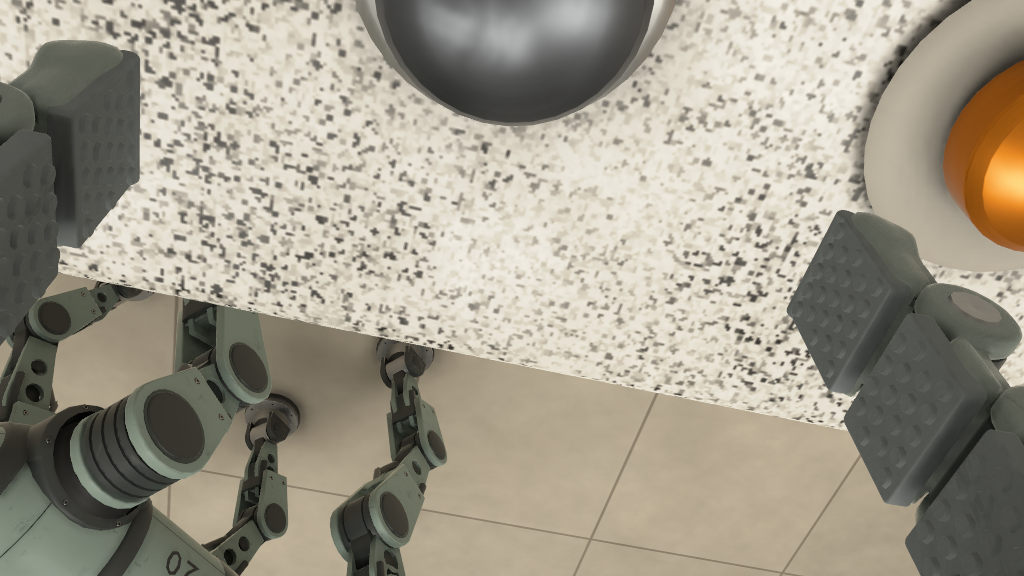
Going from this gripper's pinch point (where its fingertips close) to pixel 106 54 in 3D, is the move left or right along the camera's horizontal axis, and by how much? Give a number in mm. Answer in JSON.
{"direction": "left", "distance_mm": 56}

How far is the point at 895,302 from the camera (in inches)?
5.24

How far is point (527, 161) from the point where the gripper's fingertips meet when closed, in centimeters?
15.8

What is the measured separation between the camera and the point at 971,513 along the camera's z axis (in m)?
0.107

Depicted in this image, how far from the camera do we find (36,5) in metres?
0.275

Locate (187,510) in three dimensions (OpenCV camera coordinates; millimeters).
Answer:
(-618, 424, 1662)

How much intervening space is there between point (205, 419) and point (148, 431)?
8.1 cm

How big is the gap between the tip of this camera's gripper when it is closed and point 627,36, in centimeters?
10.6

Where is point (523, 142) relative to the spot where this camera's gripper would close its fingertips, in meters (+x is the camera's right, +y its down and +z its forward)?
(0.007, -0.034, 0.151)

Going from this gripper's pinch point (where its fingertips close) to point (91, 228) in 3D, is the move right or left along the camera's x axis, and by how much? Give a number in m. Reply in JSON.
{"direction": "left", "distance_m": 0.058}

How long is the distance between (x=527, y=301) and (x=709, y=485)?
136.7cm

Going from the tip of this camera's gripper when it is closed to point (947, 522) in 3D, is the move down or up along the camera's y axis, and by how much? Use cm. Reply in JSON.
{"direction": "down", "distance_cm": 4.6}

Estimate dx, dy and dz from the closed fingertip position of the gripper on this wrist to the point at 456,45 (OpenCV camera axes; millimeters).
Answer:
(-12, -48, 83)

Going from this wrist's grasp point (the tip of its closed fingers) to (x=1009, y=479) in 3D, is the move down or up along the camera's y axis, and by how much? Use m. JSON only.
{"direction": "down", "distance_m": 0.039}

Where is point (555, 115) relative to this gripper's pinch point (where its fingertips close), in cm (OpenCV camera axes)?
(1.6, -3.3, 10.1)

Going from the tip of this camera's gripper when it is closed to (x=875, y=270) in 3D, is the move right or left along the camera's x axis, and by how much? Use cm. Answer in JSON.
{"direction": "right", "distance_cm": 6.0}

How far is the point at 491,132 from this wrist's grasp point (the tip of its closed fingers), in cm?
15.3

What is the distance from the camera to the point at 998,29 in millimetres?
267

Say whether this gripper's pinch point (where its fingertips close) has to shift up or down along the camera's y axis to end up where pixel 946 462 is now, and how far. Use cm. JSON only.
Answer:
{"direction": "down", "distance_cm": 4.0}

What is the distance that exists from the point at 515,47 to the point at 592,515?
151.7 centimetres
